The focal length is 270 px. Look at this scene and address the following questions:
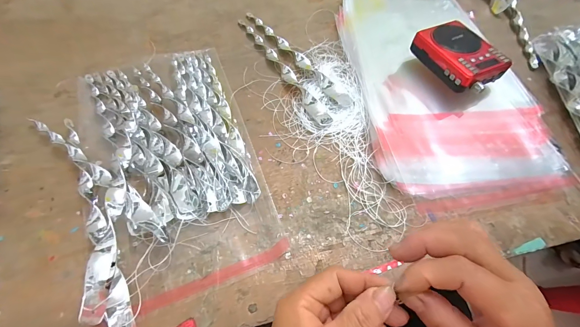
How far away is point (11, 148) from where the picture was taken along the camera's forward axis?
0.359 m

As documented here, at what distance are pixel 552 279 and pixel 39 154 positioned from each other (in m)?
1.545

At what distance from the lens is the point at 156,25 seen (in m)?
0.511

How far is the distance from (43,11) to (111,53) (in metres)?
0.197

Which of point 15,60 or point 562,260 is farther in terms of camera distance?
point 562,260

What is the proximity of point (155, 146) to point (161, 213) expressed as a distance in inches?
3.76

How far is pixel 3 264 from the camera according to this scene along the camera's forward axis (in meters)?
0.283

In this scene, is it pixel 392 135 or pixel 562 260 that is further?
pixel 562 260

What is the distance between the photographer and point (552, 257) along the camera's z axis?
3.328 ft

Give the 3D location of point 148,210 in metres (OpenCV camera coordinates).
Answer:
(-0.160, 0.053, 0.306)

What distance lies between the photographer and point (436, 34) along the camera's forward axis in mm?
414

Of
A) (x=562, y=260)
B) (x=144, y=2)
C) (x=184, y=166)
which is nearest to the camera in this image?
(x=184, y=166)

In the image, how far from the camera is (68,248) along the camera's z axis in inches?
11.81

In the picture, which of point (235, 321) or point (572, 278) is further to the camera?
point (572, 278)

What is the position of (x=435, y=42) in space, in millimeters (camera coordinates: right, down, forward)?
(219, -183, 409)

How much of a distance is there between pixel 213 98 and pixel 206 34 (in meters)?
0.183

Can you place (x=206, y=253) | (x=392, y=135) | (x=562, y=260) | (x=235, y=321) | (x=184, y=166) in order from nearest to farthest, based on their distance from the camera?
(x=235, y=321), (x=206, y=253), (x=184, y=166), (x=392, y=135), (x=562, y=260)

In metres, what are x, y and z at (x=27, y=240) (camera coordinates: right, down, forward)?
(-0.291, 0.085, 0.300)

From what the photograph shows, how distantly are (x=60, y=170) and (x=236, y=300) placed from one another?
0.285 m

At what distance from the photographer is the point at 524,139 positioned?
0.369m

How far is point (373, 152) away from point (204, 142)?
222mm

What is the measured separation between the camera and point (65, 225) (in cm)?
31.2

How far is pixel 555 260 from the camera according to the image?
1.012 metres
